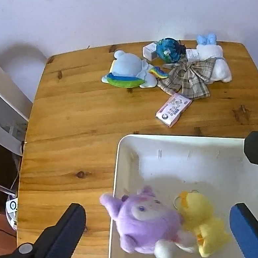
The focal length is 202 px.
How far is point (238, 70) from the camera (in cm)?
50.6
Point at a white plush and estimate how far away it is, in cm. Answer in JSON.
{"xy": [218, 65], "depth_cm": 44.4}
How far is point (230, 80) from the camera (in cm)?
48.6
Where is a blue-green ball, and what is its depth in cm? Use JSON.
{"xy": [170, 49], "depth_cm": 47.2}
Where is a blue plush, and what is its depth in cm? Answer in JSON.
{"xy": [129, 71], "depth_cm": 42.9}
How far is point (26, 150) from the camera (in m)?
0.402
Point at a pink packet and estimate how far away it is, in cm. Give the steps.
Pixel: (174, 110)
Opposite edges: (165, 102), (181, 115)
Apparent size = sqrt((181 - 165)^2 + (115 - 102)^2) = 21 px
Actual size: about 4.5 cm
Depth = focal length * actual size / apparent size = 202 * 4.5 / 21 = 43.3 cm
